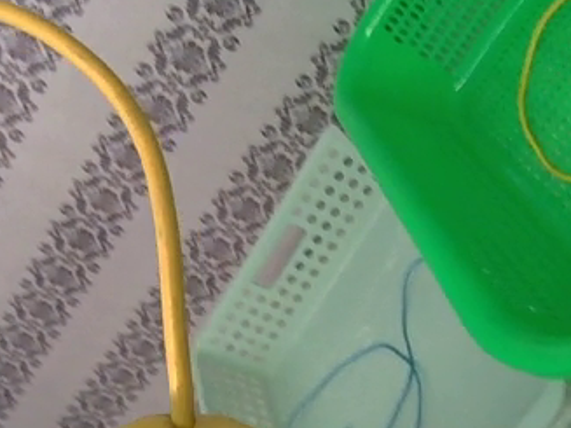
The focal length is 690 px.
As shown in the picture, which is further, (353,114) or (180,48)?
(180,48)

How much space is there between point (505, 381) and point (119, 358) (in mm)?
523

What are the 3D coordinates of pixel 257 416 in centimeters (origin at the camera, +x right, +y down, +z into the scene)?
(-2.6, 17.5, 60.3)

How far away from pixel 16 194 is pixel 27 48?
16.3cm

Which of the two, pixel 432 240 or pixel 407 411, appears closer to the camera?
pixel 432 240

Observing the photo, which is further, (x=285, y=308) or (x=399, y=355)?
(x=285, y=308)

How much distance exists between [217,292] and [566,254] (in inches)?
17.17

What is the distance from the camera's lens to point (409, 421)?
48.5 centimetres

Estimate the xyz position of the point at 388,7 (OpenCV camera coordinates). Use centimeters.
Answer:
(8.0, -16.3, 55.5)

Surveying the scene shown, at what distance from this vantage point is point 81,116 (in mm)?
625

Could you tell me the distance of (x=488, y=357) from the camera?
44.9 cm

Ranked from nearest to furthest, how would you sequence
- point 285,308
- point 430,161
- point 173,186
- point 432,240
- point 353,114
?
point 432,240 < point 430,161 < point 353,114 < point 285,308 < point 173,186

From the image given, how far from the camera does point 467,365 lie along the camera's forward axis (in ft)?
1.511

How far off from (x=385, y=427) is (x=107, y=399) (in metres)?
0.481

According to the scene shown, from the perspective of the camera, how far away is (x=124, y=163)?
661mm

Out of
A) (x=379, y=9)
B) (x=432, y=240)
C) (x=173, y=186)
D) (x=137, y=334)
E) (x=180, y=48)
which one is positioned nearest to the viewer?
(x=432, y=240)

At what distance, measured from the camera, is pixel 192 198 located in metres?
0.694

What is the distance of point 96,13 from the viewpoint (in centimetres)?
56.8

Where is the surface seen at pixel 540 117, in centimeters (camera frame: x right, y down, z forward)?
(17.0, -6.5, 49.1)

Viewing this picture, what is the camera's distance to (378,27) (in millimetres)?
559

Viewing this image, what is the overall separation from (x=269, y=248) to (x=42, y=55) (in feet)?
0.871

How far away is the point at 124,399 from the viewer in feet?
2.863

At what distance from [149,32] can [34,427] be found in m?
0.585
